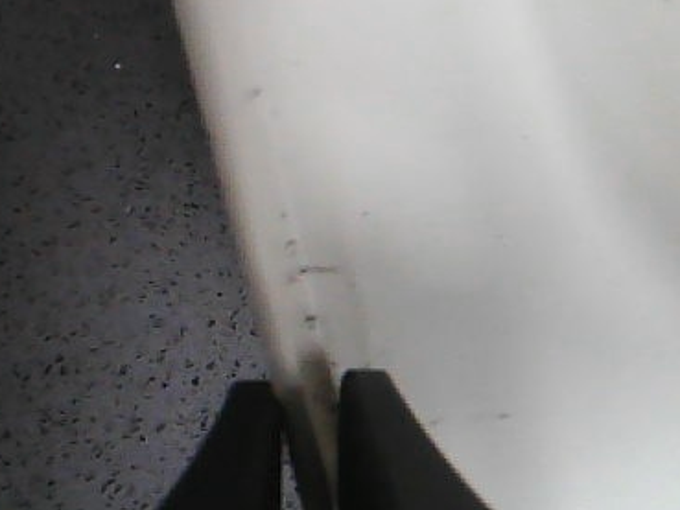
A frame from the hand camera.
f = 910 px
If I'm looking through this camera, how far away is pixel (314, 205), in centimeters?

Looks like 13.4 cm.

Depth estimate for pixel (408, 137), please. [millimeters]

It's about 135 mm away.

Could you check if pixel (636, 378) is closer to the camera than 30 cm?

Yes.

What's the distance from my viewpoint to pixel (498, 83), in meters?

Its depth is about 0.135 m.

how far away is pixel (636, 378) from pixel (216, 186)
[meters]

The distance is about 0.152 m.

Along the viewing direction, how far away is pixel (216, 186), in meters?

0.267 m, roughly.

